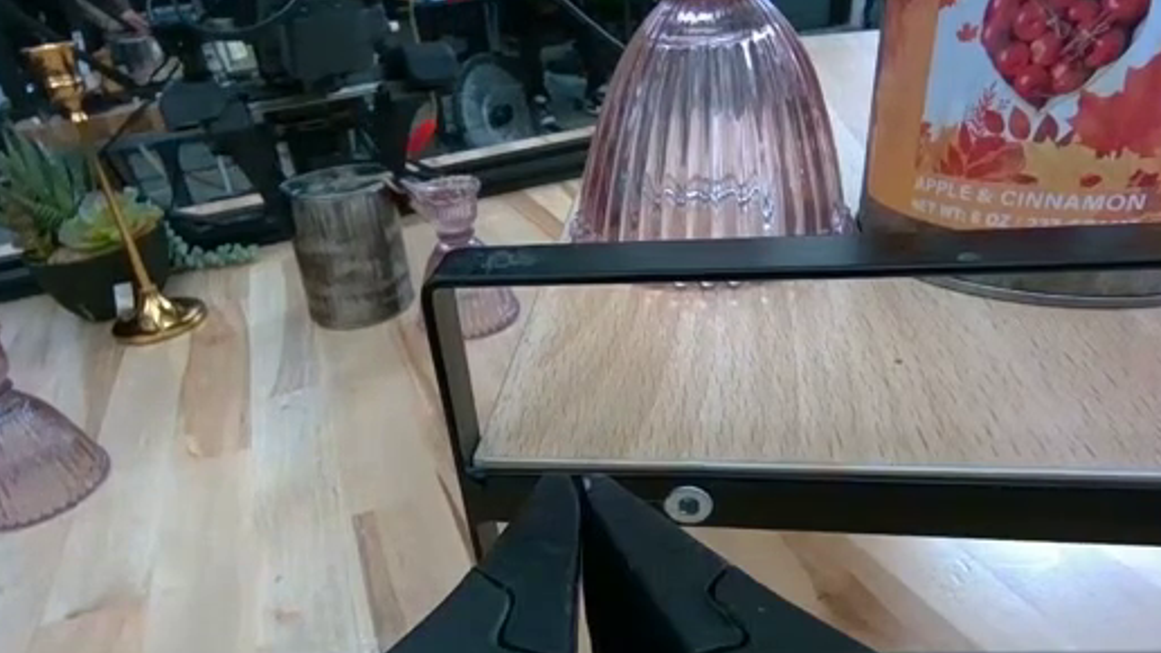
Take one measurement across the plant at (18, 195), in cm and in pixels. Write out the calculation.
Physical size ≈ 7.0 cm
Opposite edges: (1, 227), (46, 146)
Size in pixels = √((46 − 1)² + (227 − 146)²) = 93 px
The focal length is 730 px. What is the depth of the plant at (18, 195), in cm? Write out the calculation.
Depth = focal length × physical size / size in pixels = 730 × 7.0 / 93 = 54.9 cm
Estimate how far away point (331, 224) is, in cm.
46.8
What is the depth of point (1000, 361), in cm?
12.4
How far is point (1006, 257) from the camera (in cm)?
8.6
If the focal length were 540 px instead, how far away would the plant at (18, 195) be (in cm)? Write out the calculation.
Depth = focal length × physical size / size in pixels = 540 × 7.0 / 93 = 40.6 cm
